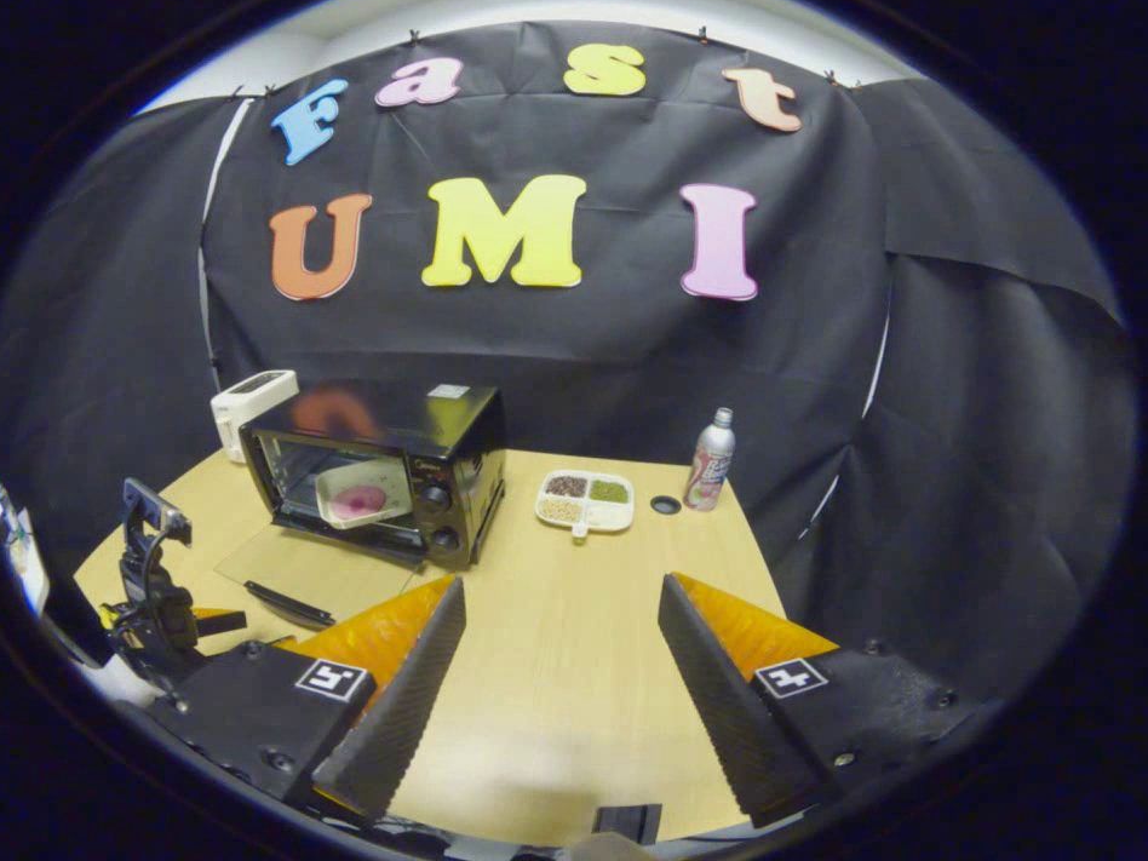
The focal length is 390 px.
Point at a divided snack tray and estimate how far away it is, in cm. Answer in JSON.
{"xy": [581, 501], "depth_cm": 62.5}
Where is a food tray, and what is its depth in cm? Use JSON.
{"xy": [383, 475], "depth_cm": 55.2}
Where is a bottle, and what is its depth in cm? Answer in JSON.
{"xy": [716, 441], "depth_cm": 58.1}
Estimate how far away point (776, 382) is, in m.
0.737
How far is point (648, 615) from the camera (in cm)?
41.1
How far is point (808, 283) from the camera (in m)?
0.634
